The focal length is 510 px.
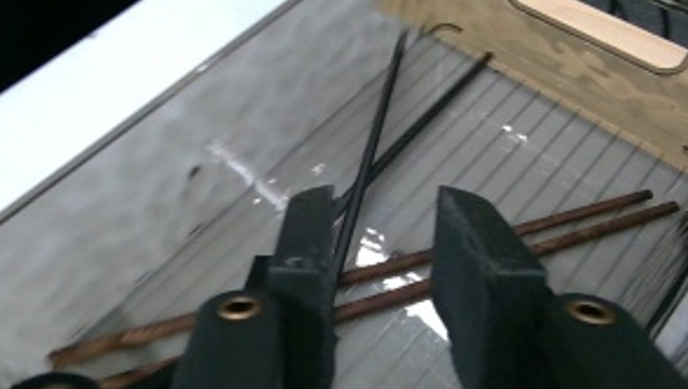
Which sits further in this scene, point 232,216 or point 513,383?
point 232,216

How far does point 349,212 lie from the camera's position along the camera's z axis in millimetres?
222

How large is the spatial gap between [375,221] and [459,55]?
106 mm

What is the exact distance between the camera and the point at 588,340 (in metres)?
0.063

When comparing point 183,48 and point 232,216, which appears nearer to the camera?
point 232,216

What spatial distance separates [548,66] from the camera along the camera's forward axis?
247 millimetres

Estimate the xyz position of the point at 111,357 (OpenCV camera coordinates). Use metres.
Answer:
(-0.091, 0.064, 0.197)

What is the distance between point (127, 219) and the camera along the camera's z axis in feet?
0.625

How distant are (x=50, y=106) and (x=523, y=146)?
0.821 feet

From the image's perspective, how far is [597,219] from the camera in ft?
0.697

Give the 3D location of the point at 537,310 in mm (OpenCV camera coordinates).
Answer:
(27, 16, 73)

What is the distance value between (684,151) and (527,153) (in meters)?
0.064

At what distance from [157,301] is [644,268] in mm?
196

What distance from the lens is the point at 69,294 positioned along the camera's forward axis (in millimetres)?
189

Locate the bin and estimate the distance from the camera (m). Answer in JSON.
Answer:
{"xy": [129, 176], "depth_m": 0.179}

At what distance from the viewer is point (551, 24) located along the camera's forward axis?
0.234 metres

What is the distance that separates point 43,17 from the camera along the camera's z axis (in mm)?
352
